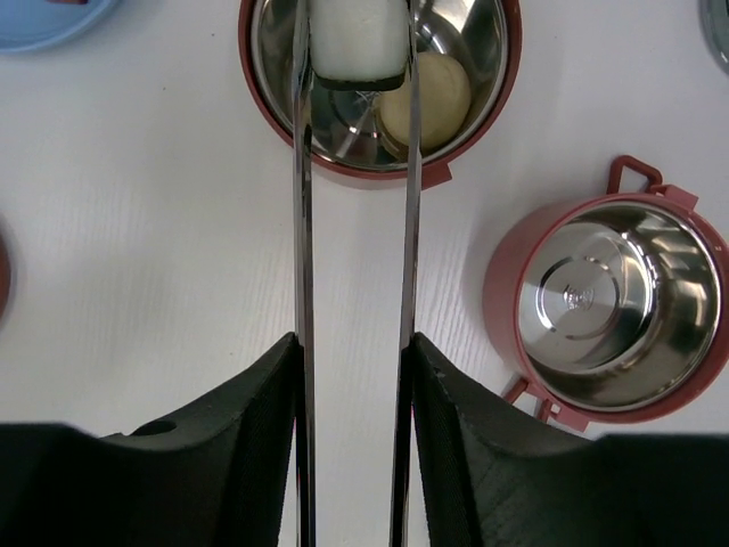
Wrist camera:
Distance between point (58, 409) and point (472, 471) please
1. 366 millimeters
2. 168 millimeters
1
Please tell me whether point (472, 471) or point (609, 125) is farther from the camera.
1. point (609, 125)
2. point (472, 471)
1
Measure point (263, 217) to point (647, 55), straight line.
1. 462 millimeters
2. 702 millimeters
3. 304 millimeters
3
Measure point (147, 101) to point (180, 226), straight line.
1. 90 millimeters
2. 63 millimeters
1
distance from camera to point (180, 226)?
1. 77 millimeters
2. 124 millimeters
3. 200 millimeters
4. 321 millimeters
4
